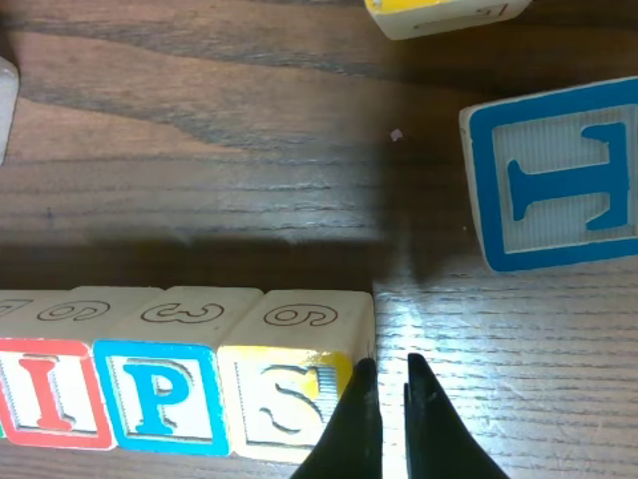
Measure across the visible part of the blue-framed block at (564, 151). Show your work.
Real size ≈ 3.0 cm
Edges: (556, 91), (580, 263)
Size in pixels = √((580 - 556)² + (263 - 91)²) = 174 px
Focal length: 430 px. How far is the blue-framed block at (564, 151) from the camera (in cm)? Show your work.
Depth = focal length · real size / size in pixels = 430 · 3.0 / 174 = 7.4 cm
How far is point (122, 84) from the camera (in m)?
0.11
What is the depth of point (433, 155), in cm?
10.5
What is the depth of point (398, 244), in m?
0.11
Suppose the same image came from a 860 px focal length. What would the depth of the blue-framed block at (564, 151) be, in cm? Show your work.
Depth = focal length · real size / size in pixels = 860 · 3.0 / 174 = 14.8 cm
